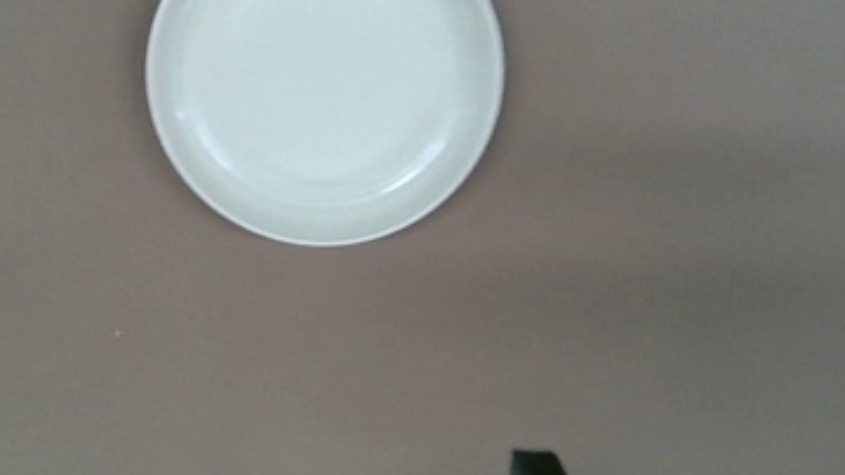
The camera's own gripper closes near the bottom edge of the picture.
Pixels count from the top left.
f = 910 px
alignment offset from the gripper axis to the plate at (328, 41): 25 mm to the right / 74 mm up
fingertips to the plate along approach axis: 372 mm
